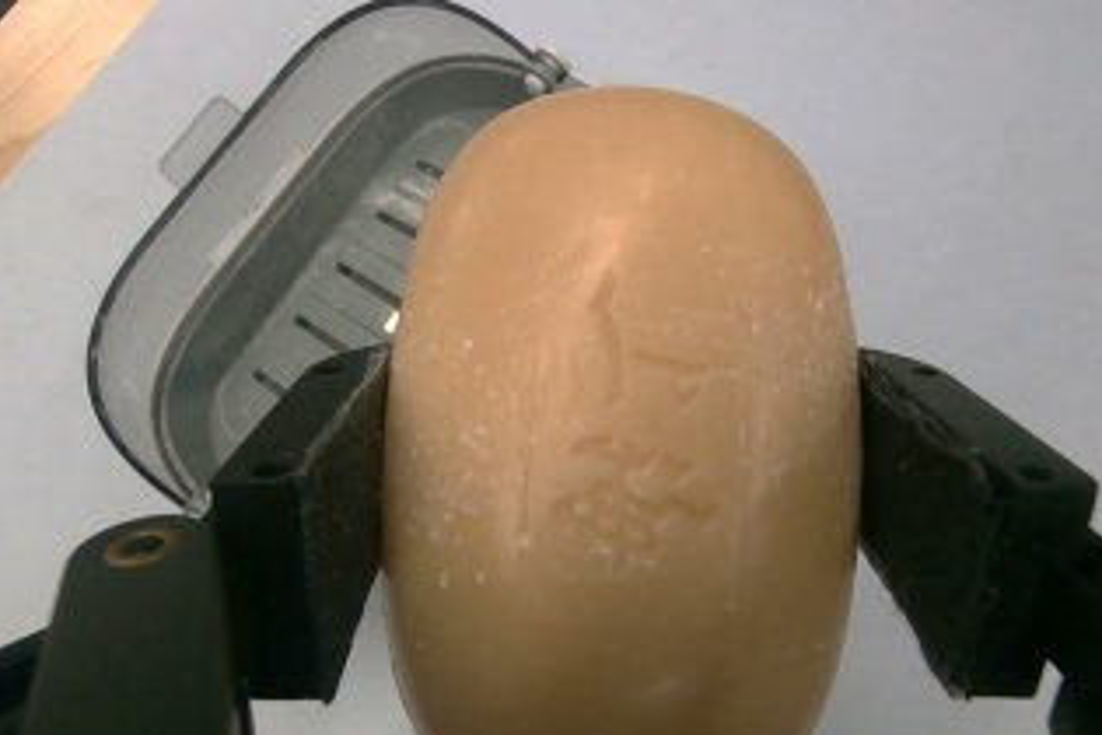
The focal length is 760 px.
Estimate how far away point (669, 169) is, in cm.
8.4
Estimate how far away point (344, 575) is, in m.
0.08
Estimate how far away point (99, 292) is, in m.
0.22
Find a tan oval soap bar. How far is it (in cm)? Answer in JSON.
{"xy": [624, 414], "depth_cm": 7.6}
